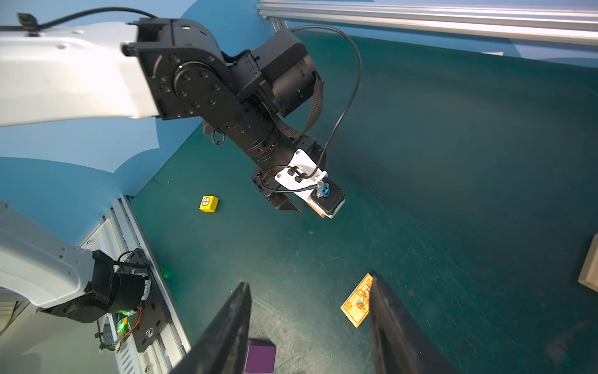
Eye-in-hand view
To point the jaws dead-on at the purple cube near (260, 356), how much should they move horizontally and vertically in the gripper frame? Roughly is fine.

left by 5 centimetres and down by 26 centimetres

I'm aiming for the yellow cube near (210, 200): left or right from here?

left

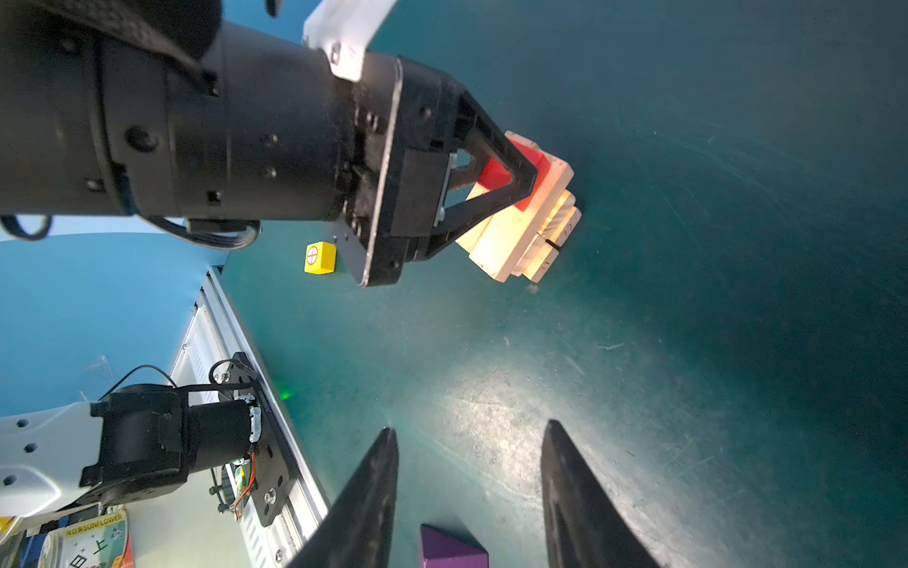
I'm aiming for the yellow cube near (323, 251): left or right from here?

left

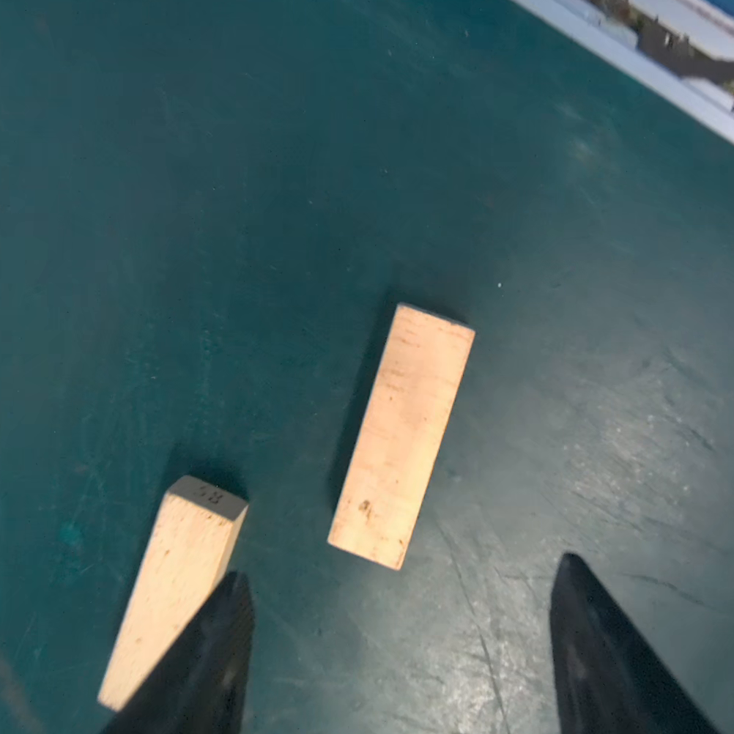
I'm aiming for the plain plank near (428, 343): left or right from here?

right

